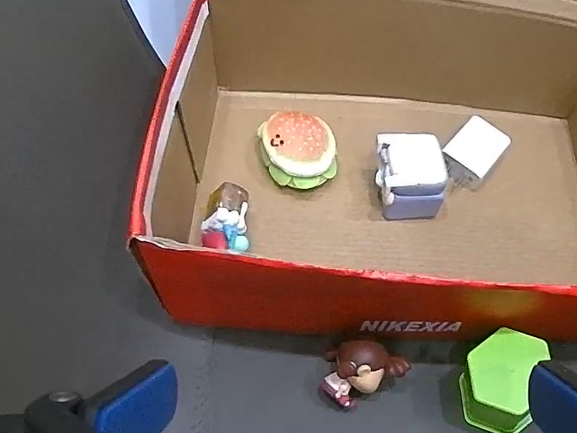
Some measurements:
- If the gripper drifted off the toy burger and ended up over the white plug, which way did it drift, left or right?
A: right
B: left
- A: right
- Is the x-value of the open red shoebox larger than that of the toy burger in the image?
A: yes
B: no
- A: yes
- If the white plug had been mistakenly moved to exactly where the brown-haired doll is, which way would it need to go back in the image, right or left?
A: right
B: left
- A: right
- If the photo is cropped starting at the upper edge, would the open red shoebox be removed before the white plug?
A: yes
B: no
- B: no
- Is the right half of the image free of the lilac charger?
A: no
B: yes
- A: no
